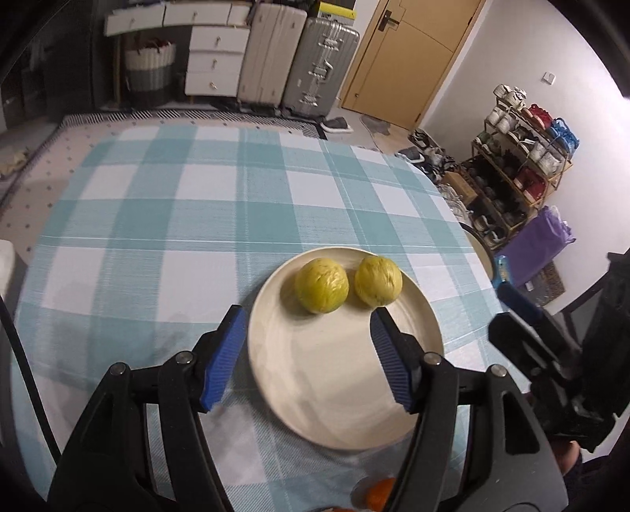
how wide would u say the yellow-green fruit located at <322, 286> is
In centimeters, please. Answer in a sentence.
The width of the yellow-green fruit located at <322, 286> is 4 cm.
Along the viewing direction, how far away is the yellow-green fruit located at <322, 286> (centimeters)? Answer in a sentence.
The yellow-green fruit located at <322, 286> is at a depth of 19 cm.
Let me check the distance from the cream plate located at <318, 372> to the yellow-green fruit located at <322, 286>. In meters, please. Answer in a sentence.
The distance from the cream plate located at <318, 372> to the yellow-green fruit located at <322, 286> is 0.08 m.
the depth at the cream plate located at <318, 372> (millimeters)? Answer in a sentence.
Along the camera's viewing axis, the cream plate located at <318, 372> is 189 mm out.
